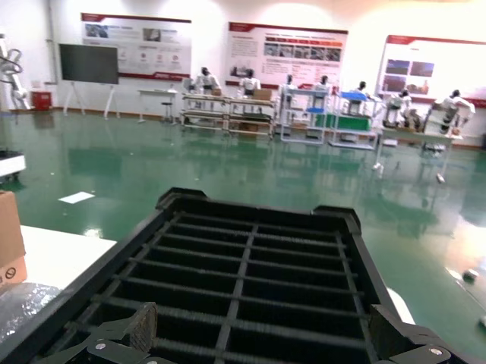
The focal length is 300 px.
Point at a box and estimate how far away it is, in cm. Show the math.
Pixel: (12, 250)
Edge pixels: (13, 193), (13, 283)
Apparent size = 283 - 193 = 90 px
Actual size ≈ 15.3 cm
Distance = focal length × actual size / apparent size = 300 × 15.3 / 90 = 51.0 cm
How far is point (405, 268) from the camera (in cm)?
203.8
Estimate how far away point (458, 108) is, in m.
4.111
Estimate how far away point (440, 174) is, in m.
4.379
